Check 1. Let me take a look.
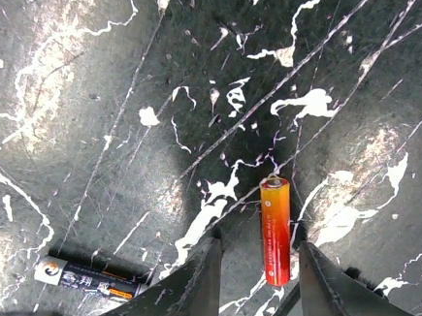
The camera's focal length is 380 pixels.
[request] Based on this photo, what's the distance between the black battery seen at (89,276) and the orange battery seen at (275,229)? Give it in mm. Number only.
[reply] 75
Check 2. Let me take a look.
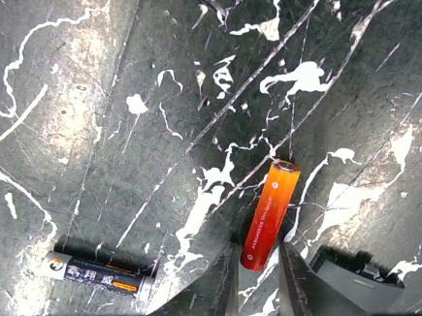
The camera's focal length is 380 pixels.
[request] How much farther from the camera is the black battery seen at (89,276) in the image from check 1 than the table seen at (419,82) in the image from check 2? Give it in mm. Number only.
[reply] 25
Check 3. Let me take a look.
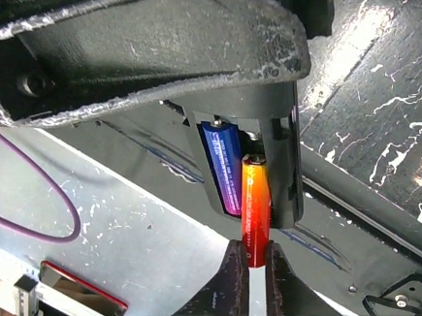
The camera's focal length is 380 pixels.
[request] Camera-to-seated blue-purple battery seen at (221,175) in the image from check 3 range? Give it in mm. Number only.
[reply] 128
